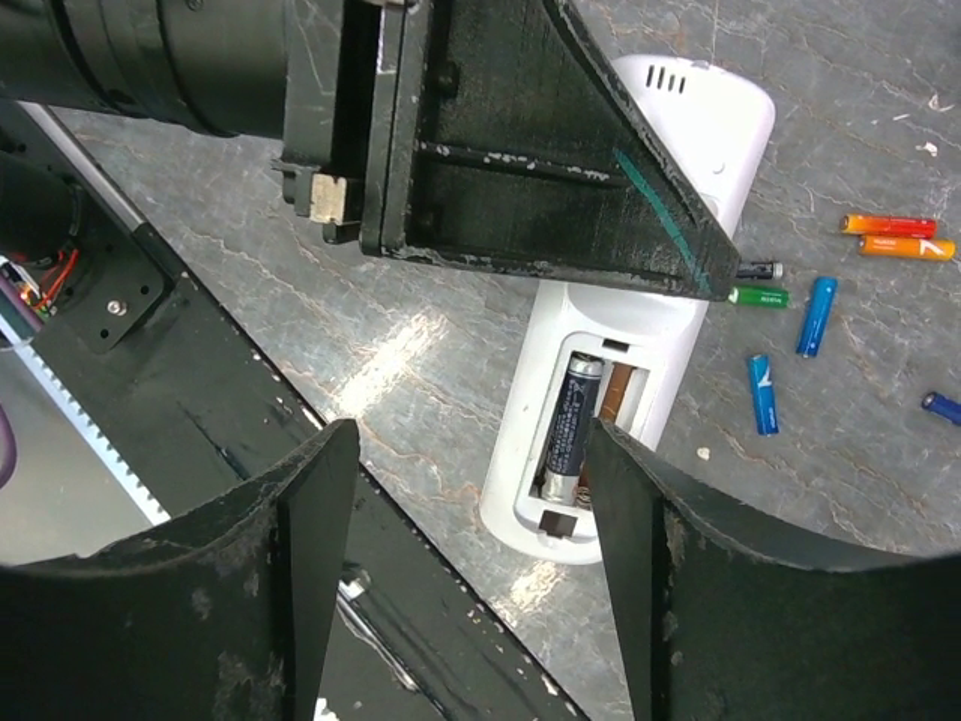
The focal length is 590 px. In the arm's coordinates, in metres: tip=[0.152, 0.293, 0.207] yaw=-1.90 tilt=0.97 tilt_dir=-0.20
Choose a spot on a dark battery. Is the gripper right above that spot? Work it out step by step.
Dark battery: pixel (581, 379)
Going straight down, the gripper lands at: (530, 418)
Error right in the image ≈ 0.029 m
Error up in the image ≈ 0.013 m
Image right, in the arm's axes = (cos(yaw), sin(yaw)) = (cos(-1.90), sin(-1.90)) = (-0.323, -0.946)
Image up, in the arm's axes = (-sin(yaw), cos(yaw)) = (0.946, -0.323)
Move = error right × image right + error up × image up = 0.029 × (-0.323, -0.946) + 0.013 × (0.946, -0.323) = (0.003, -0.032) m
Goal = tip + move = (0.152, 0.293) + (0.003, -0.032) = (0.155, 0.261) m
Distance to move = √(0.003² + (-0.032)²) = 0.032 m
Lined up (within 0.02 m)? 0.032 ≥ 0.02, so no
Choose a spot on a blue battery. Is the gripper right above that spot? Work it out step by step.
Blue battery: pixel (826, 286)
Going straight down, the gripper lands at: (530, 418)
Error right in the image ≈ 0.160 m
Error up in the image ≈ 0.068 m
Image right, in the arm's axes = (cos(yaw), sin(yaw)) = (cos(-1.90), sin(-1.90)) = (-0.323, -0.946)
Image up, in the arm's axes = (-sin(yaw), cos(yaw)) = (0.946, -0.323)
Move = error right × image right + error up × image up = 0.160 × (-0.323, -0.946) + 0.068 × (0.946, -0.323) = (0.013, -0.173) m
Goal = tip + move = (0.152, 0.293) + (0.013, -0.173) = (0.165, 0.120) m
Distance to move = √(0.013² + (-0.173)²) = 0.173 m
Lined up (within 0.02 m)? 0.173 ≥ 0.02, so no
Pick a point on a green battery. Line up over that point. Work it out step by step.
Green battery: pixel (772, 301)
Going straight down, the gripper lands at: (530, 418)
Error right in the image ≈ 0.132 m
Error up in the image ≈ 0.061 m
Image right, in the arm's axes = (cos(yaw), sin(yaw)) = (cos(-1.90), sin(-1.90)) = (-0.323, -0.946)
Image up, in the arm's axes = (-sin(yaw), cos(yaw)) = (0.946, -0.323)
Move = error right × image right + error up × image up = 0.132 × (-0.323, -0.946) + 0.061 × (0.946, -0.323) = (0.015, -0.145) m
Goal = tip + move = (0.152, 0.293) + (0.015, -0.145) = (0.167, 0.148) m
Distance to move = √(0.015² + (-0.145)²) = 0.146 m
Lined up already (within 0.02 m)? 0.146 ≥ 0.02, so no
